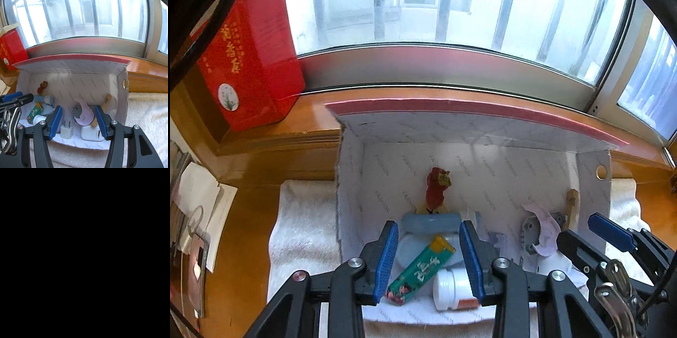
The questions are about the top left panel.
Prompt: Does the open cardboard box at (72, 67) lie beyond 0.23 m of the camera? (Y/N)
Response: N

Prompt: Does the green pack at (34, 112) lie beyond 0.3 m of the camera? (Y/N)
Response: N

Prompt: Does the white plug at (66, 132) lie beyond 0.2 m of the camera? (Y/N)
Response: N

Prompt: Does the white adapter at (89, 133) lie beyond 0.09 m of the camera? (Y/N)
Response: Y

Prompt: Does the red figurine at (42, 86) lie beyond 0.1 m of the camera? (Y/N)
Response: Y

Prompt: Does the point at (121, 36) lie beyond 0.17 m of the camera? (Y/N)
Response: Y

